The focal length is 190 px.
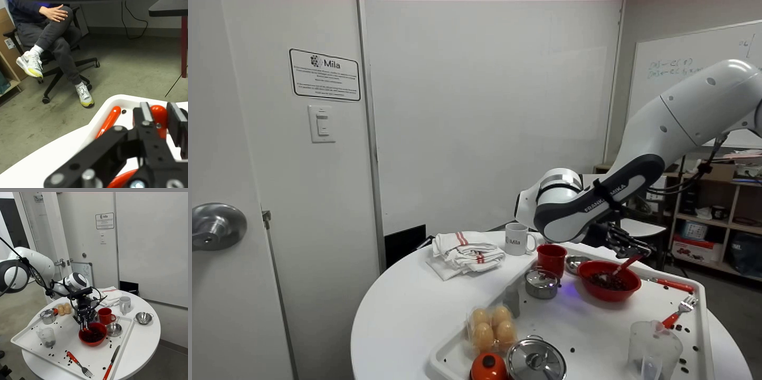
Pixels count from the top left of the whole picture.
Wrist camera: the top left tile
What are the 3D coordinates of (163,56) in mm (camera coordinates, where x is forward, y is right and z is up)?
(1992, 746, 408)

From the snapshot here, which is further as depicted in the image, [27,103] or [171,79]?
[27,103]

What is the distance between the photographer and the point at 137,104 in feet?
1.218

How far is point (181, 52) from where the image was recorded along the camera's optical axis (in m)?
1.514

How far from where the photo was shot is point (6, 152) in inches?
60.87

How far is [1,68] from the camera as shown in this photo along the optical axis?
219.8 centimetres

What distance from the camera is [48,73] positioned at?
6.966 ft

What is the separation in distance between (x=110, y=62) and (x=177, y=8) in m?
1.824

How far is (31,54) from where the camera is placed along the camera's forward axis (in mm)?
1387

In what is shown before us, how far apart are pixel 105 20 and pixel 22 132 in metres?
1.954

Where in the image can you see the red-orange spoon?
(159, 117)

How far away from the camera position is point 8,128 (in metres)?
1.783

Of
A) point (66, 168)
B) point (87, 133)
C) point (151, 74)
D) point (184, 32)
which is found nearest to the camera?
point (66, 168)

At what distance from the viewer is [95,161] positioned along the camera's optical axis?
0.094 metres

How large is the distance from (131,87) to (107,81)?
0.293 meters

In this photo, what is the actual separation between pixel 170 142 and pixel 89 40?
111.96 inches

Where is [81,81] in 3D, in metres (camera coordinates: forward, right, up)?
(1.734, -0.103, 0.108)

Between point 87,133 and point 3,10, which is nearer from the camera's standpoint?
point 87,133
